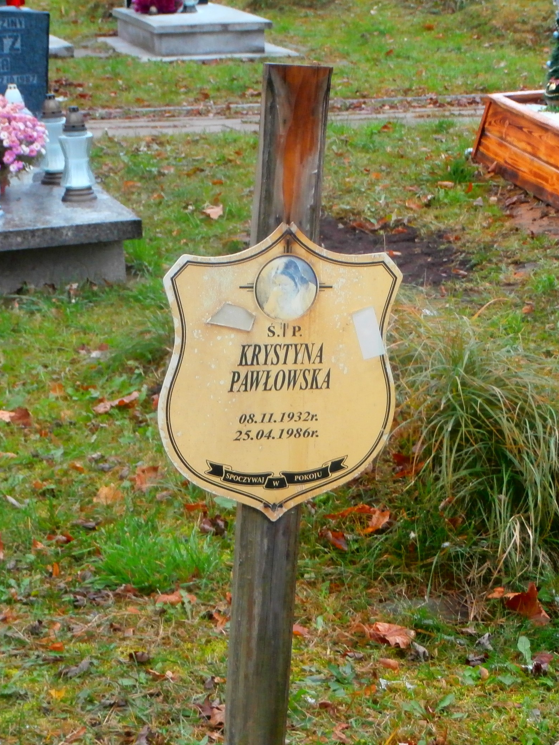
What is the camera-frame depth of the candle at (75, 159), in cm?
700.1
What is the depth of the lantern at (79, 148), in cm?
700.1
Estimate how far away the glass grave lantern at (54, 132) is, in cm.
734.6
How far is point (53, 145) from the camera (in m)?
7.29
